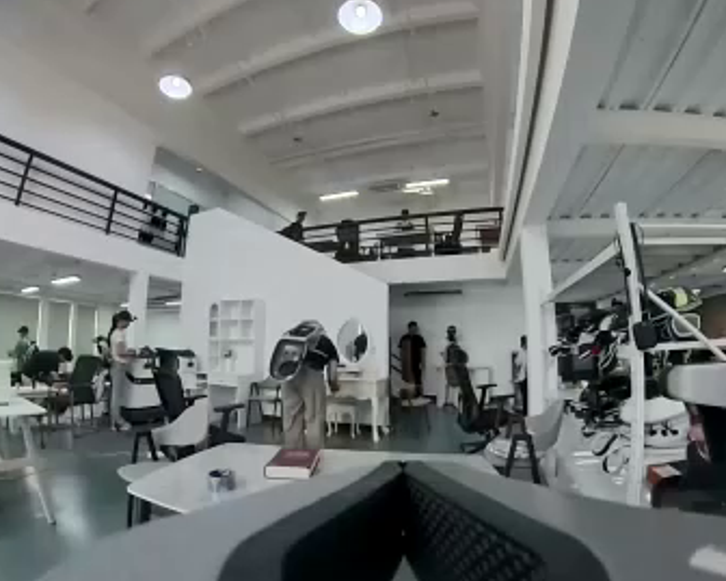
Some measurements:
Input: Give an estimate of the distance between the spot at pixel x=580, y=29 and the spot at pixel x=193, y=409. Use m.
Output: 3.02 m.
Input: How far off is the red book near x=290, y=463 from whoever took this picture? Use m.
Output: 1.14 m.
Input: What distance separates the spot at pixel x=193, y=409 from the camera? Use m.
Output: 2.07 m.
Input: Which sits in front relative to the camera, the spot at pixel x=433, y=342 or the spot at pixel x=273, y=309?
Output: The spot at pixel x=273, y=309.
Input: does the spot at pixel x=670, y=424 sit further than 0.5 m away from the lens
(yes/no)
Output: Yes.
